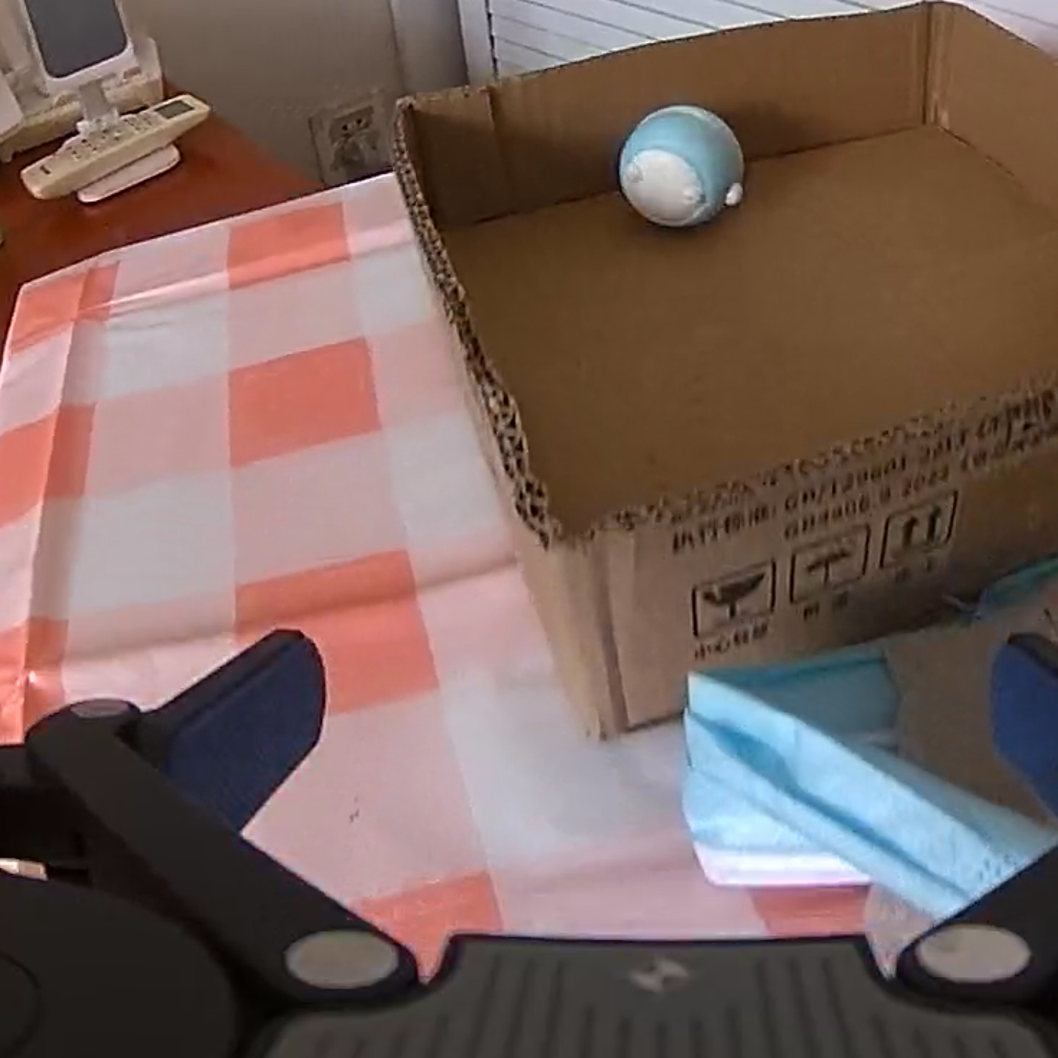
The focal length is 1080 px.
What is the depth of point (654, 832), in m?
0.243
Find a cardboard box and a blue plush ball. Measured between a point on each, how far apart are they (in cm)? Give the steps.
Cardboard box: pixel (976, 328), depth: about 35.7 cm
Blue plush ball: pixel (681, 160), depth: about 39.7 cm
Offset across the image: about 12.0 cm
Depth offset = 39.7 - 35.7 = 4.0 cm
Distance = sqrt(offset across the image^2 + depth offset^2) = sqrt(12.0^2 + 4.0^2) = 12.6 cm
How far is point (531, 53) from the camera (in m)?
1.002
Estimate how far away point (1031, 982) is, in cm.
5.7
